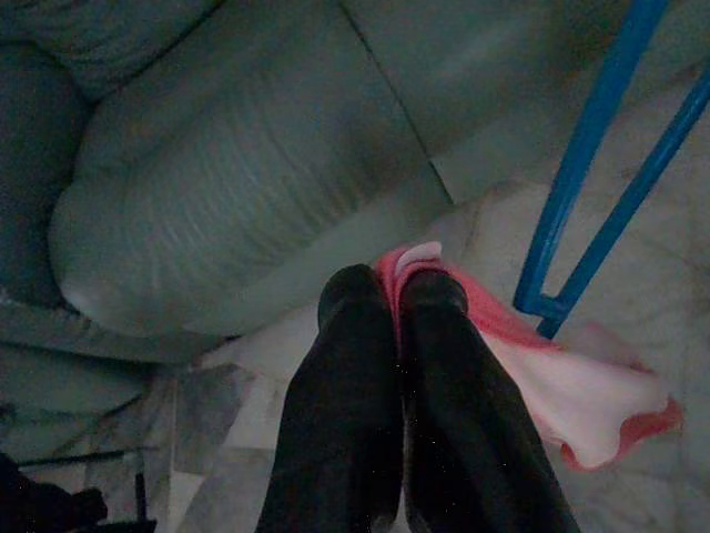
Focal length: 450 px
Q: What's the distance to pixel (x=206, y=345) from the camera position, in centimetres? Leave out the unit.
A: 91.0
Q: Depth estimate for pixel (x=392, y=170), please. In centimetres, please. Leave out the unit.
A: 56.4
Q: Determine whether pixel (x=374, y=294) or pixel (x=301, y=51) is closer to the camera.
A: pixel (x=374, y=294)
Q: In this picture, how far from the camera is pixel (x=306, y=87), in centimetres? Leave out the unit.
A: 50.3
Q: What's the depth to pixel (x=308, y=141), in centimetres? Leave out the unit.
A: 51.4
Q: Distance of pixel (x=466, y=257) from camera < 40cm?
A: No
